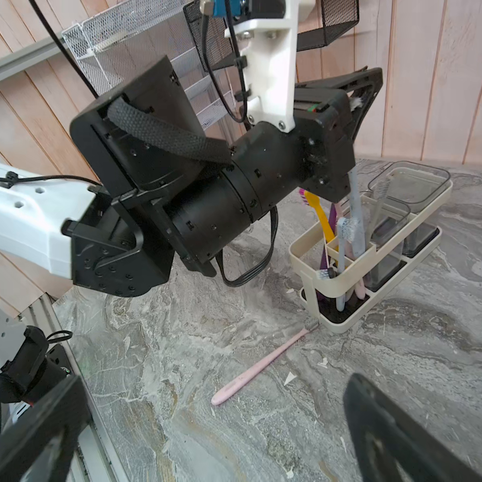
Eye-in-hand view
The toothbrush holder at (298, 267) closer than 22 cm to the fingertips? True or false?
False.
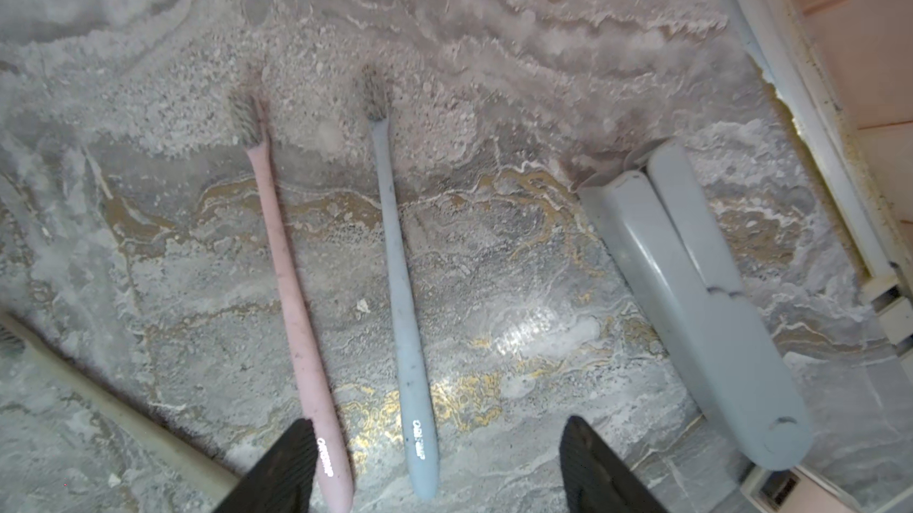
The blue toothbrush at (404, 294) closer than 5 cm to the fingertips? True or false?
False.
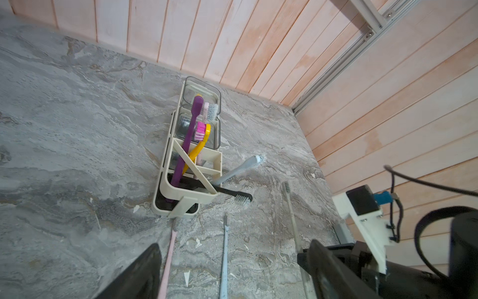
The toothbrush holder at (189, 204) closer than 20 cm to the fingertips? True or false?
True.
